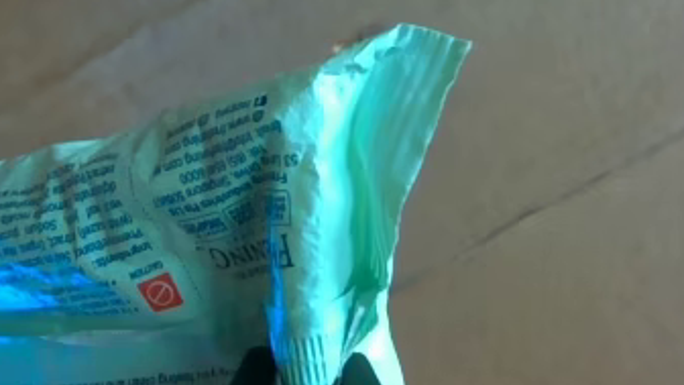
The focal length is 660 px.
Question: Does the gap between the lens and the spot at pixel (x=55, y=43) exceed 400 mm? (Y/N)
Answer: N

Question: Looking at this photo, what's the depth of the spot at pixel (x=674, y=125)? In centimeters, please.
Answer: about 27.0 cm

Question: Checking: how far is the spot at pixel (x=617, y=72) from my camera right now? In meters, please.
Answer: about 0.261 m

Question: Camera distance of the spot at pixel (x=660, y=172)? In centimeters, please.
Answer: about 27.6 cm

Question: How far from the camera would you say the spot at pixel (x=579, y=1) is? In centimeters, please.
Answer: about 25.1 cm

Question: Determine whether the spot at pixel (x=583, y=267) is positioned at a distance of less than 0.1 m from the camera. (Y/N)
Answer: N

